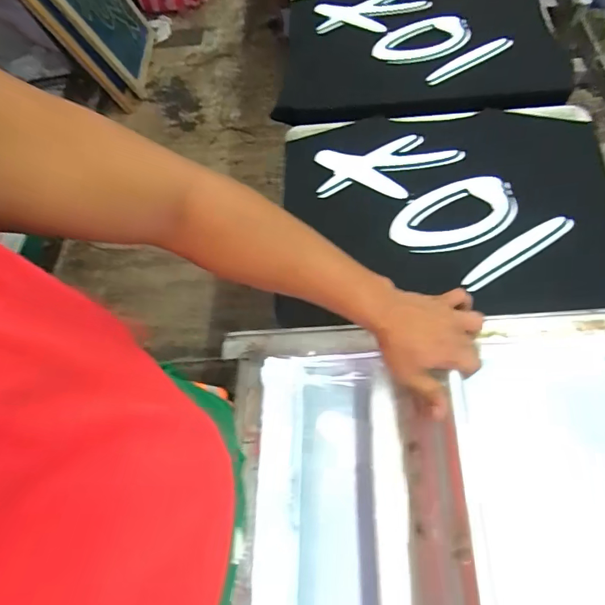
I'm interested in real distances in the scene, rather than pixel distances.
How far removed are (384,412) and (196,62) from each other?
2.226m

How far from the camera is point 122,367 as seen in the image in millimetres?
339

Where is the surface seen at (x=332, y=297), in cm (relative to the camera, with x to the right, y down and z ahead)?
(3.5, -0.7, 42.1)

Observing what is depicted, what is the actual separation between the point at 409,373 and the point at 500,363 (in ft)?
0.575

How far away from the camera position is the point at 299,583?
1.659 ft

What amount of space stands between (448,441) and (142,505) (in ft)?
0.954

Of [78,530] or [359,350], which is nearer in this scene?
[78,530]

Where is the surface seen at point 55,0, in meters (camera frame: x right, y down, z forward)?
(-0.938, -1.193, 1.755)

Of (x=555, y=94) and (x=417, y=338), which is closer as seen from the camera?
(x=417, y=338)

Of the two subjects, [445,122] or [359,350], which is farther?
[445,122]

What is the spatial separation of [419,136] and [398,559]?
2.166 feet

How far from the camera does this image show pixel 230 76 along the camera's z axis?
2092mm

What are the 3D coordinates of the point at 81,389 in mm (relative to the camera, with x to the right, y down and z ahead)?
(-126, 50, 276)

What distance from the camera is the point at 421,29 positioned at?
844mm

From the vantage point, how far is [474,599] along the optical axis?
14.74 inches

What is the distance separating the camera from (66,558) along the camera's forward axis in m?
0.237

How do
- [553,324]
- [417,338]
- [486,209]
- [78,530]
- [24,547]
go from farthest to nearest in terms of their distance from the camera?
1. [486,209]
2. [553,324]
3. [417,338]
4. [78,530]
5. [24,547]

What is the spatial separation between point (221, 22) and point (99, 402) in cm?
270.9

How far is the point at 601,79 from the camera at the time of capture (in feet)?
2.341

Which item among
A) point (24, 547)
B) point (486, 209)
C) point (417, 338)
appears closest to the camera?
point (24, 547)

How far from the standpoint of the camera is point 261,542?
1.719 feet

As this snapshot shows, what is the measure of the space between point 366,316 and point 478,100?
0.587 metres

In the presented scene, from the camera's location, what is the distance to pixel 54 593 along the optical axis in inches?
9.02
